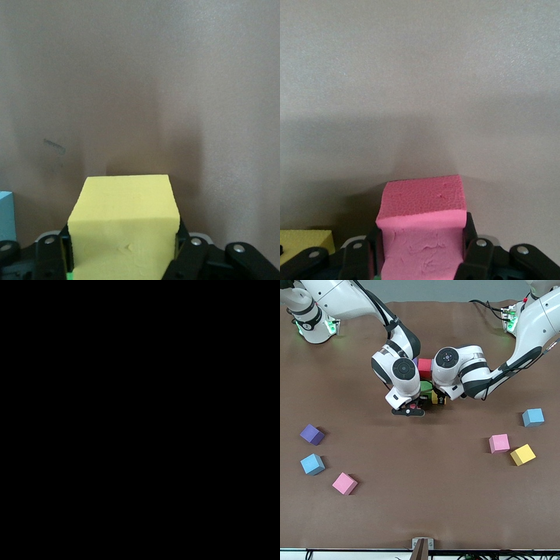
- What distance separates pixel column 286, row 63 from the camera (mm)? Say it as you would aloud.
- one hundred seventy-eight millimetres
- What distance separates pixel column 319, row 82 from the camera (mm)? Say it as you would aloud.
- one hundred seventy-eight millimetres
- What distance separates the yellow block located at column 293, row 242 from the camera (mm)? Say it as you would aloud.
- one hundred eighty-eight millimetres
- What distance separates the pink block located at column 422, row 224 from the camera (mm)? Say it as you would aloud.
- one hundred thirty-three millimetres
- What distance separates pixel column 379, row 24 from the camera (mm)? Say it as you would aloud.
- one hundred sixty-five millimetres
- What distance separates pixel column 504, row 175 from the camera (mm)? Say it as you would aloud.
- one hundred seventy-nine millimetres
